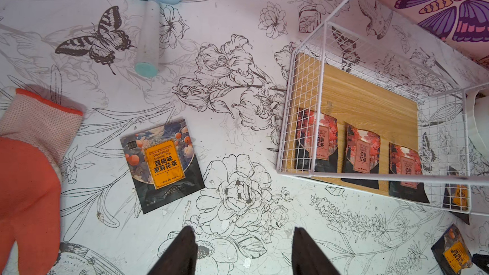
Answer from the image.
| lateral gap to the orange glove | 226 millimetres to the left |
